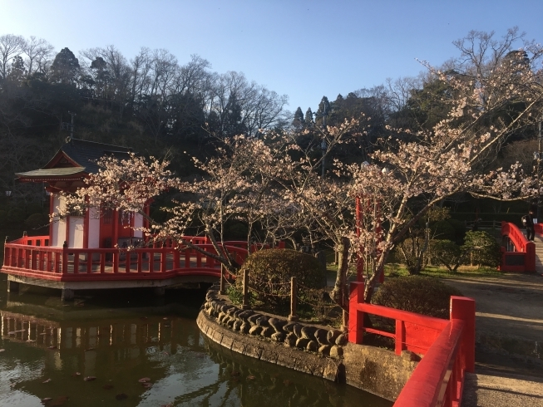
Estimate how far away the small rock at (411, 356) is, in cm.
569.9
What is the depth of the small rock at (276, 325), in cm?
770.7
